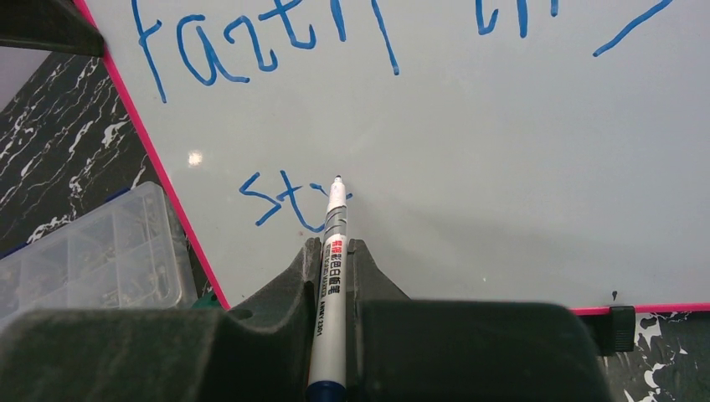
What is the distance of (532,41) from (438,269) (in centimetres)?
14.0

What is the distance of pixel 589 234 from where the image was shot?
211mm

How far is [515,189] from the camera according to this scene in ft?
0.671

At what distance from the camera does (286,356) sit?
0.052m

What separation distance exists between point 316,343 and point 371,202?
0.463ft

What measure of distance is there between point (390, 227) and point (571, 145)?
0.109 m

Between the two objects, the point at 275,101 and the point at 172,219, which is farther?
the point at 172,219

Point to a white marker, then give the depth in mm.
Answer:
(330,275), 109 mm

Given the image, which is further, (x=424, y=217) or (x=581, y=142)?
(x=424, y=217)

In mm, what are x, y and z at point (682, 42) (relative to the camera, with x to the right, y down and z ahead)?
(145, -72, 159)

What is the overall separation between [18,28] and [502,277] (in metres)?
0.301

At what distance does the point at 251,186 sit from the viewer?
228 mm

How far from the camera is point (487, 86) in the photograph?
18.0 cm

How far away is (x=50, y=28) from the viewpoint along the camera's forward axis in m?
0.185

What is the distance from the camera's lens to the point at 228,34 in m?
0.186

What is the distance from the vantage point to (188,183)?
0.763ft

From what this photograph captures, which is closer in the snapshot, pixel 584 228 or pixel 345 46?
pixel 345 46

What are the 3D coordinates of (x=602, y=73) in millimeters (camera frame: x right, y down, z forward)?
(117, -62, 170)
